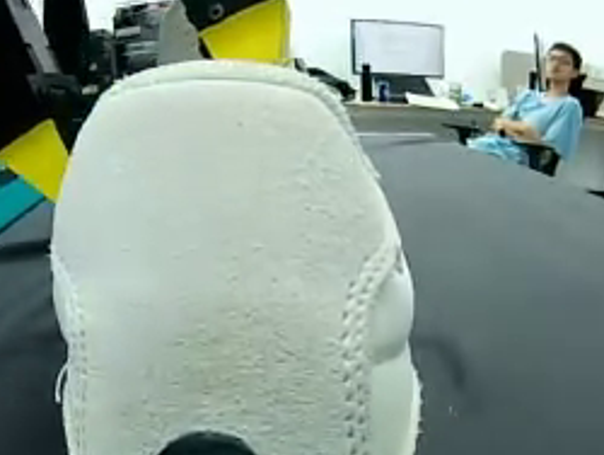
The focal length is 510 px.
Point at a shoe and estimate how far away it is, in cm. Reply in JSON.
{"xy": [230, 267], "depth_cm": 7.6}
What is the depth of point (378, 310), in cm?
7.7
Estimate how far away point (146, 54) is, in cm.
248.1
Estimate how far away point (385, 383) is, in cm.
8.0
